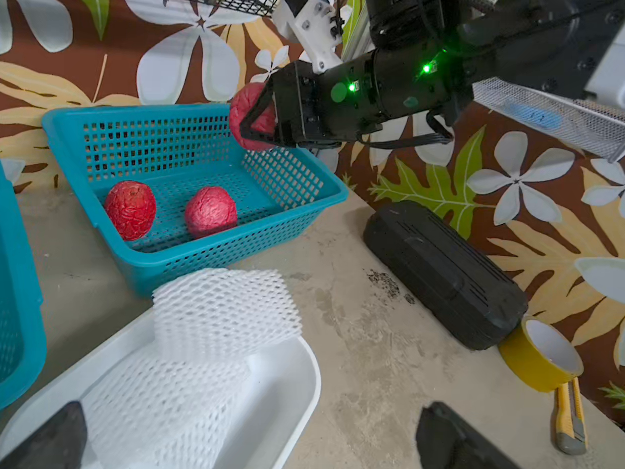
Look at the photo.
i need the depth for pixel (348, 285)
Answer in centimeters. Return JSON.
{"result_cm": 53.8}
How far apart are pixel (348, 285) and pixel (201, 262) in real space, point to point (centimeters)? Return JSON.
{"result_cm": 24.3}
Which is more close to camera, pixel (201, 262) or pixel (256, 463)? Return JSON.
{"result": "pixel (256, 463)"}
